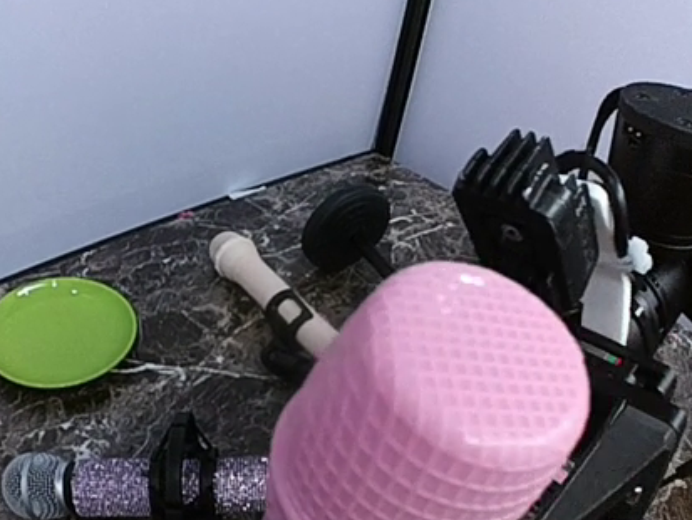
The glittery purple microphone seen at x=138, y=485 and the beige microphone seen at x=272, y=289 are 257 mm apart.
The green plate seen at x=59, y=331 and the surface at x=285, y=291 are 218 mm apart.
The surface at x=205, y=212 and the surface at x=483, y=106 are 503 mm apart.
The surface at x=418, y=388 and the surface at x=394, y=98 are 991 mm apart.
